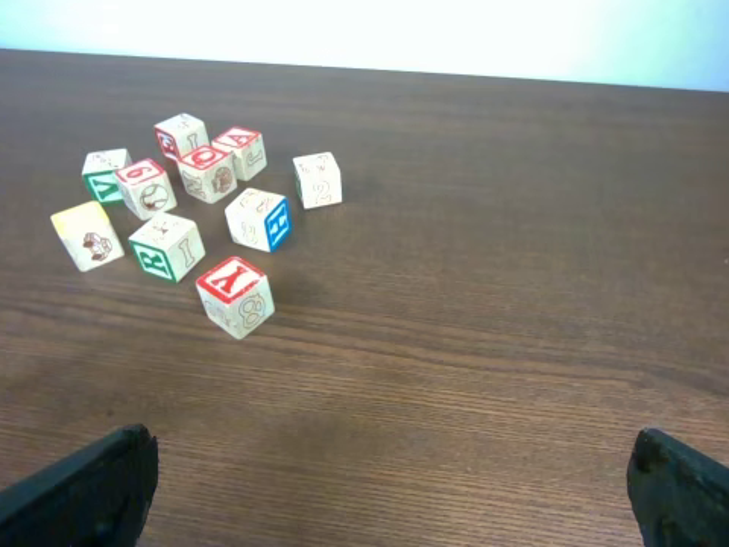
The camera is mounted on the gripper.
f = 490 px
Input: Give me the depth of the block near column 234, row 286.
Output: roughly 11.1 in
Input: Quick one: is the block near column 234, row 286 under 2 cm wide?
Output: no
